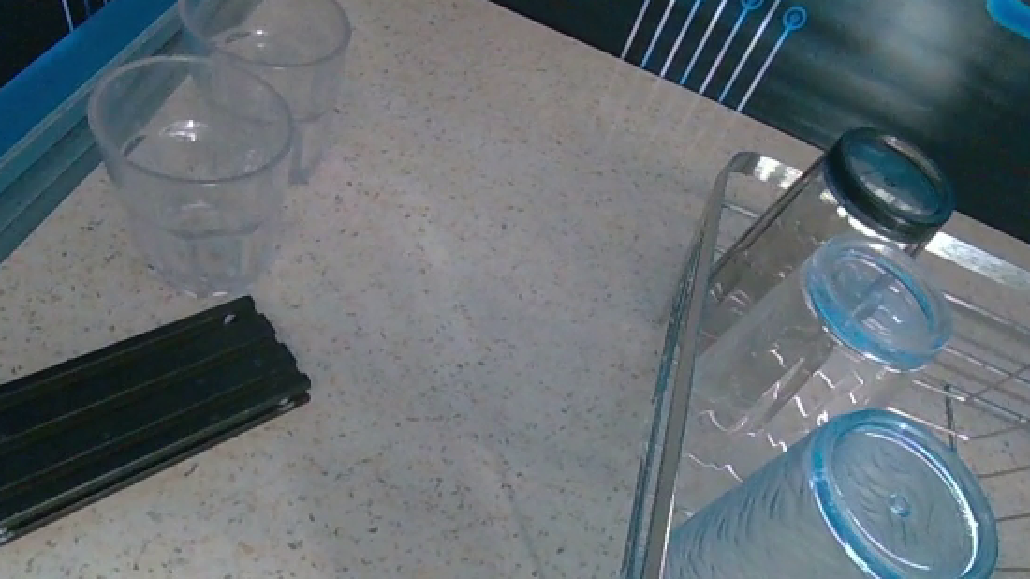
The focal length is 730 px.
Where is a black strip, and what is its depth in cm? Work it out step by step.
Position in the image: (105, 416)
Edge pixels: (82, 357), (139, 479)
Size in pixels = √((139 − 82)² + (479 − 357)²) = 135 px
Physical size ≈ 6.1 cm
Depth = focal length × physical size / size in pixels = 730 × 6.1 / 135 = 33.0 cm
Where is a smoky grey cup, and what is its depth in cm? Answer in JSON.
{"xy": [886, 186], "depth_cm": 31.5}
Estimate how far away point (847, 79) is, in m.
0.589
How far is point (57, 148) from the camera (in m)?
0.404
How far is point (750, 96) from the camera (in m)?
0.618
